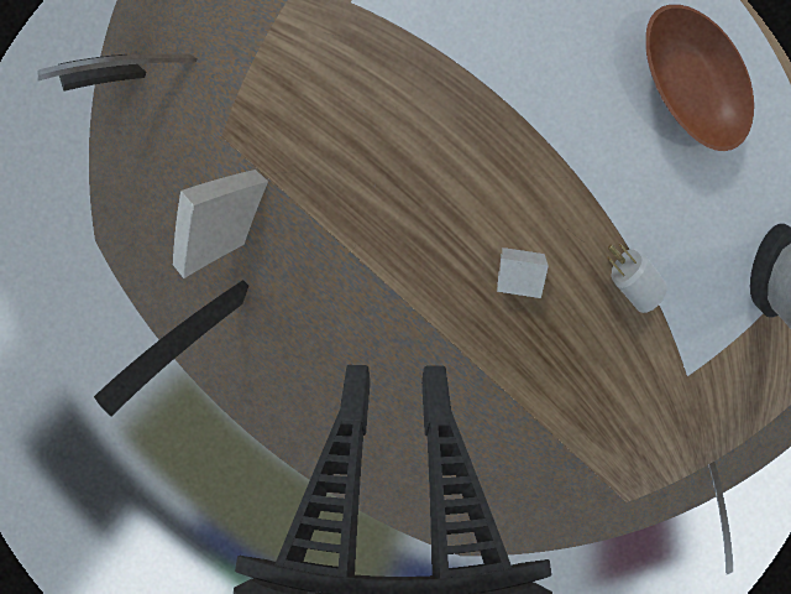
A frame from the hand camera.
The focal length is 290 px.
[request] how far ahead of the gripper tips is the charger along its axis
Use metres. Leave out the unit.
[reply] 0.046
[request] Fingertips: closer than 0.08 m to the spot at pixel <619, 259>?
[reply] no
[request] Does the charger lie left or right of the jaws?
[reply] right
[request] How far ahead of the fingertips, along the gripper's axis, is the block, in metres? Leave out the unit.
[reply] 0.085
